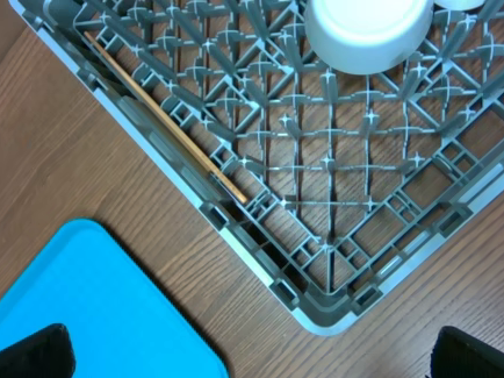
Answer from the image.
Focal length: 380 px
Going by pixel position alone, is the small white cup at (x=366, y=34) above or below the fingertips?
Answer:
Above.
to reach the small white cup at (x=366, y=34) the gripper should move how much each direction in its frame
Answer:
Right: 95 mm, up: 73 mm, forward: 276 mm.
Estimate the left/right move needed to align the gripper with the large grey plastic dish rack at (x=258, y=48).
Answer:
Right: 5 mm.
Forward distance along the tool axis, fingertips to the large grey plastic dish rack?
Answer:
381 mm.
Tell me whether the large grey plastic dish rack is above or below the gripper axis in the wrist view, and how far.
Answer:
Up: 59 mm.
